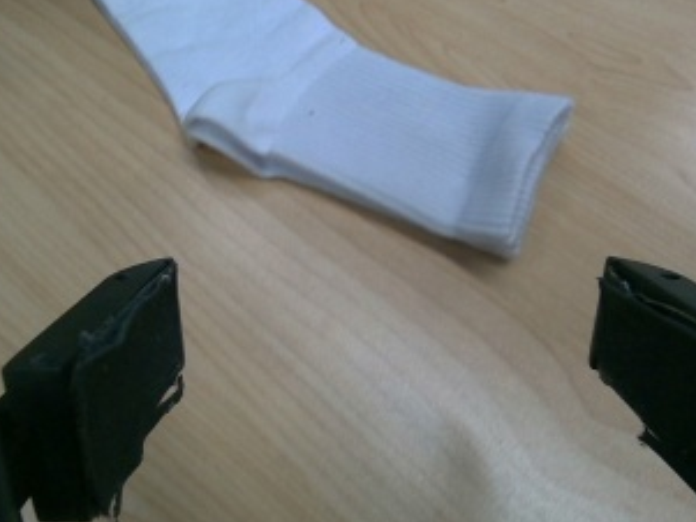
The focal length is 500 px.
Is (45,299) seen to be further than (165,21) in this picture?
No

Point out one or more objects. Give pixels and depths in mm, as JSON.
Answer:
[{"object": "cuff", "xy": [514, 174], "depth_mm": 181}, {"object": "sock", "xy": [317, 91], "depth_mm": 216}]

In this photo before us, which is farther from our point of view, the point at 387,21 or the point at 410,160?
the point at 387,21

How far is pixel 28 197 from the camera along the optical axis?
205 millimetres

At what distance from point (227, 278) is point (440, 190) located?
8.8 cm

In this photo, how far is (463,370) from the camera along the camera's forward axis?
16.7 cm

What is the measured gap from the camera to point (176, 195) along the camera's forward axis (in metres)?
0.203

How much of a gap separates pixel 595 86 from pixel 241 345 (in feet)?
0.634

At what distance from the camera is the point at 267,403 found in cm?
16.3

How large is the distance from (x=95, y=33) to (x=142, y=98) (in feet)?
0.192

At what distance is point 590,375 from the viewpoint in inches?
6.52

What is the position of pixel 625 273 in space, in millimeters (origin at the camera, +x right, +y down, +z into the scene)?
(49, 2, 88)

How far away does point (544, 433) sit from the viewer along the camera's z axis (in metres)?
0.157

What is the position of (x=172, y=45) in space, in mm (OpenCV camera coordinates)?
(-84, -104, 238)

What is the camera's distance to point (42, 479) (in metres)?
0.065

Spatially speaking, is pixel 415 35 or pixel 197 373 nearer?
pixel 197 373

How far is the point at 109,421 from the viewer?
69 millimetres

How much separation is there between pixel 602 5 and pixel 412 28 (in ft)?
0.328
